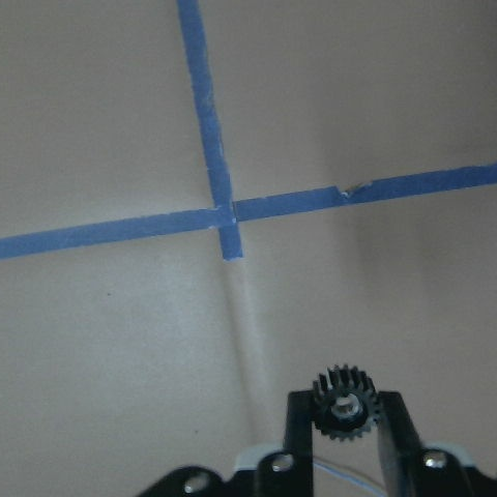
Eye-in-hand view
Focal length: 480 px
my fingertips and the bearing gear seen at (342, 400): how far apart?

0.6 inches

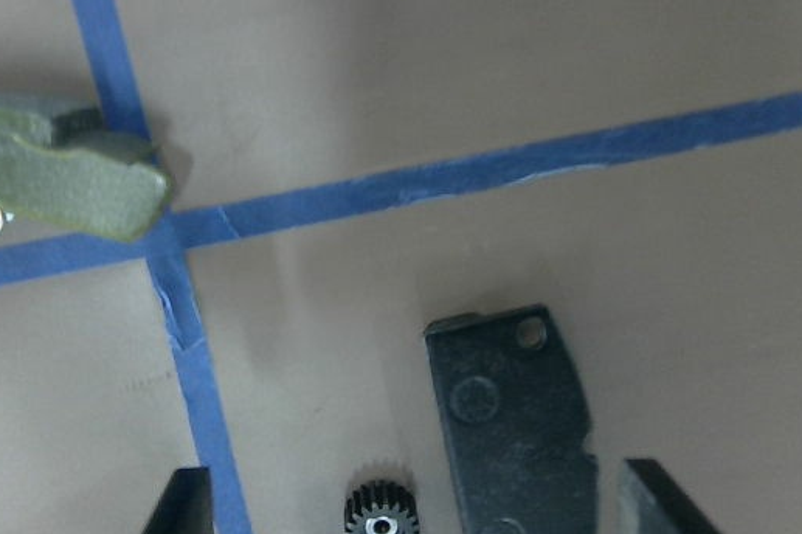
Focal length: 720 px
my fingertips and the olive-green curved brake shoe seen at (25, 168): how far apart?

4.4 inches

